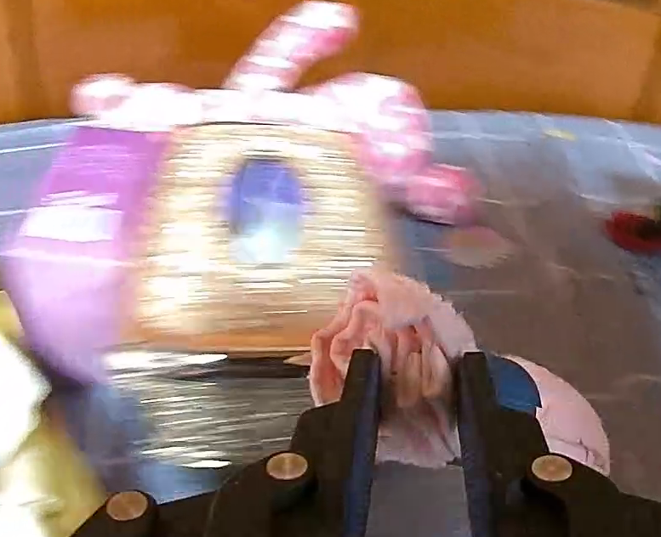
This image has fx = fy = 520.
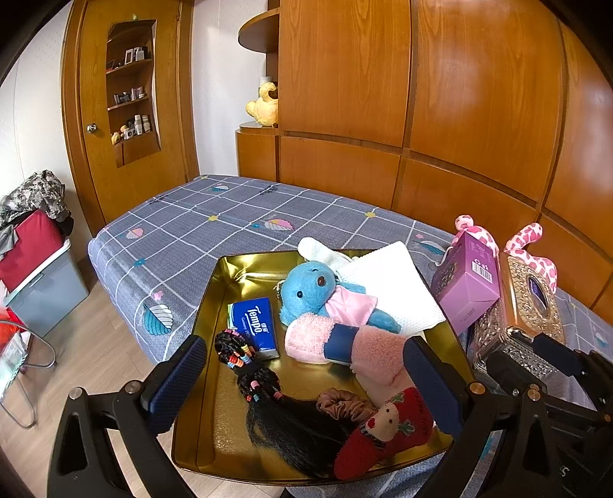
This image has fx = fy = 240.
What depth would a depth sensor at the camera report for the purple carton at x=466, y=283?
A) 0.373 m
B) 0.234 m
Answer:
B
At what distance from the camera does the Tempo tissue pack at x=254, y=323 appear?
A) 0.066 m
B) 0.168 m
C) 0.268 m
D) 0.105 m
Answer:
C
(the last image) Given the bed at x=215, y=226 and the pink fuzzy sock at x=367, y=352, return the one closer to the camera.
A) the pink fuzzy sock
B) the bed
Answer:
A
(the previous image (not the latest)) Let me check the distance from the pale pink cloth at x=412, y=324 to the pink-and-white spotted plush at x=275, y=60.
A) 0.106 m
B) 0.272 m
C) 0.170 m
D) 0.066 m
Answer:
B
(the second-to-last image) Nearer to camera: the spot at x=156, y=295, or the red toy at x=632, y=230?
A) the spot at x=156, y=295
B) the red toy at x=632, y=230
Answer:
A
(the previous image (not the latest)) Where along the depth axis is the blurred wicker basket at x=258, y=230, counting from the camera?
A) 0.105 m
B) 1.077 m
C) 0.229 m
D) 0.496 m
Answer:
C
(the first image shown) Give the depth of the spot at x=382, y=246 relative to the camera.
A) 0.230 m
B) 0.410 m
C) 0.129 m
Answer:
A
